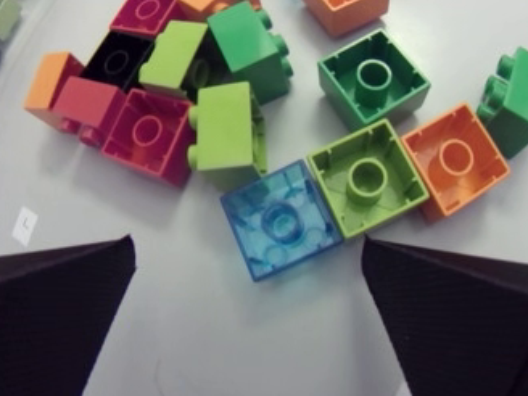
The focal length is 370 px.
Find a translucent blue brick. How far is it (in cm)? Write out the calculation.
Location: (279, 213)
Edges: (236, 240), (324, 200)
Span in the image = √((324 − 236)² + (240 − 200)²) = 97 px
Physical span ≈ 3.2 cm
Depth = focal length × physical span ÷ span in the image = 370 × 3.2 ÷ 97 = 12.2 cm
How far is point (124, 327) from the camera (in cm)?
13.7
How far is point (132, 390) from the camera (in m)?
0.127
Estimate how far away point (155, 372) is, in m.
0.128
